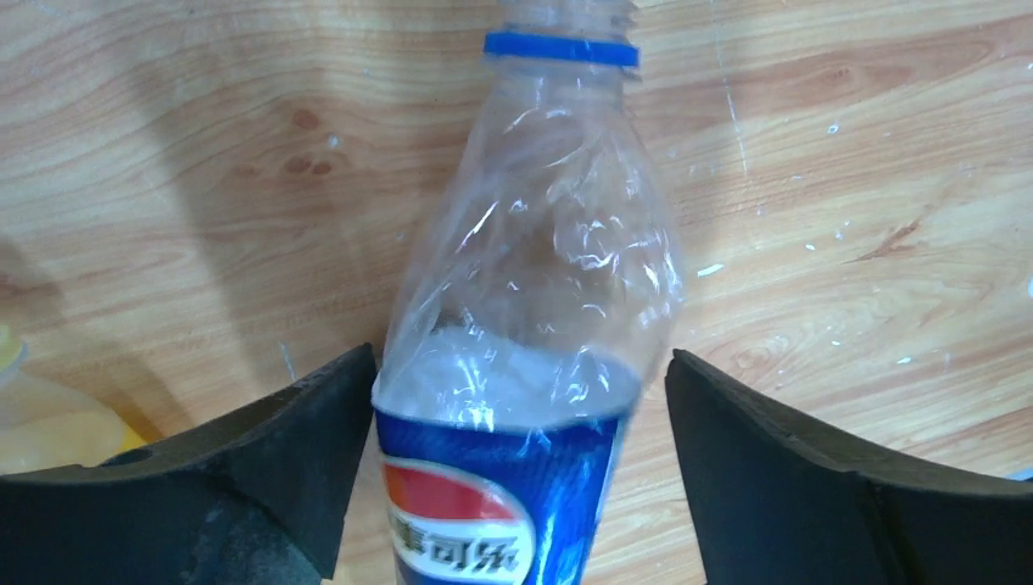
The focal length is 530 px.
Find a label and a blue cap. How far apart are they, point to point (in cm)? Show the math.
Label: at (492, 492), depth ≈ 11.7 cm
Blue cap: at (511, 43), depth ≈ 11.6 cm
Gap across the image ≈ 10.0 cm
Depth gap = 11.7 − 11.6 = 0.1 cm
Total distance = √(gap across the image² + depth gap²) = √(10.0² + 0.1²) = 10.0 cm
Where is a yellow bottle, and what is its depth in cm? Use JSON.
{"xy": [62, 429], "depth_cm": 13.9}
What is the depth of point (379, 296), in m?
0.145
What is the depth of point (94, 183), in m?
0.113
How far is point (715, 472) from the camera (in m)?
0.112
